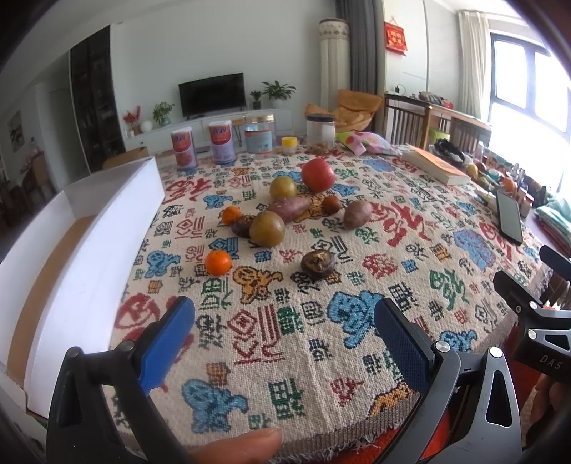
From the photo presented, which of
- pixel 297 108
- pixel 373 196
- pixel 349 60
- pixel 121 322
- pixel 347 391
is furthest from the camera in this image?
pixel 297 108

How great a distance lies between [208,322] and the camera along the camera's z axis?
0.706 ft

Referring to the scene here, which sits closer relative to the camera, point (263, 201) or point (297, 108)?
point (263, 201)

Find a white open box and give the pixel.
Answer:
(89, 242)

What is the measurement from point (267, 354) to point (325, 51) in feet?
10.341

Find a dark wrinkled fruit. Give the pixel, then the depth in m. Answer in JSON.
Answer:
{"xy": [318, 264], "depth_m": 0.245}

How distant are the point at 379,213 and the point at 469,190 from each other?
0.380 m

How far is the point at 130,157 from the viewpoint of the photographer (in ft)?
7.166

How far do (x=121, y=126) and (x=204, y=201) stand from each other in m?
3.045

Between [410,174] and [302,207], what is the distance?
0.376m

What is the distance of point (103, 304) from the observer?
18.9 centimetres

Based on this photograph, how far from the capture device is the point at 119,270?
24.1cm

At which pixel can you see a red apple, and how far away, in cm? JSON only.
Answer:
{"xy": [318, 175], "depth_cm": 39.0}

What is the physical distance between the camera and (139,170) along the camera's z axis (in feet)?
1.087

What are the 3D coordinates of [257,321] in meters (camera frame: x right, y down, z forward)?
(-0.026, 0.088, 0.218)

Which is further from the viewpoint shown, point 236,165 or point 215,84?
point 215,84

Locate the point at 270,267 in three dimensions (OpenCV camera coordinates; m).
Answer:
(-0.016, 0.040, 0.276)

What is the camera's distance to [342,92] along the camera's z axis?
216.6cm

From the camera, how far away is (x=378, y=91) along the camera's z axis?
1989 mm

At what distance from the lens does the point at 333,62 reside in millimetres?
2104
